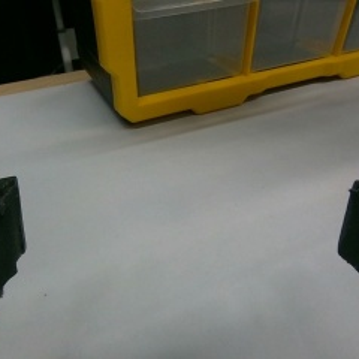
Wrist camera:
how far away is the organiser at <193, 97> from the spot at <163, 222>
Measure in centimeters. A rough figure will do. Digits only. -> 14
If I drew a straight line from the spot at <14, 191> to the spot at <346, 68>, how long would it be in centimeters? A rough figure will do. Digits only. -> 39
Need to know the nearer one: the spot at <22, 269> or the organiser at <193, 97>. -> spot at <22, 269>
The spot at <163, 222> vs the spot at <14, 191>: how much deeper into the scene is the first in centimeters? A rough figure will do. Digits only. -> 12
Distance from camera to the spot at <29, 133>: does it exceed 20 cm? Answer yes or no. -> yes
